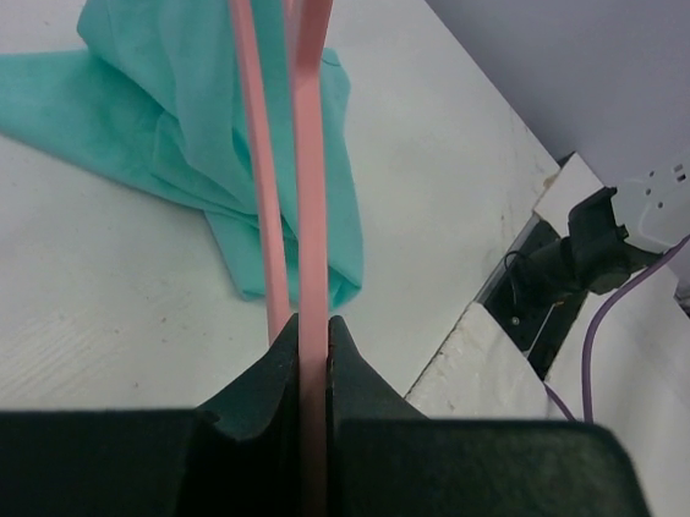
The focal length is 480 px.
**Question:** is the point at x=414, y=190 behind the point at x=393, y=48 depth-wise
**Answer:** no

**Question:** How far off is the point at x=97, y=11 from whoever took this picture?
**Answer:** It's 32.5 centimetres away.

**Question:** Where along the depth axis is the point at x=27, y=128, counting from the camera?
**Answer:** About 34.7 centimetres from the camera.

**Question:** I need to know: is the point at x=567, y=67 over 40 centimetres from the camera?
**Answer:** yes

**Question:** does the camera sit more than 30 centimetres from the point at x=633, y=87
**Answer:** yes

**Question:** What's the distance between the point at x=633, y=87 and the point at x=414, y=190?
**Answer:** It comes to 39.3 centimetres.

**Question:** How far away does the point at x=618, y=139 sit from the point where this was shot?
**Answer:** Maybe 72.7 centimetres.

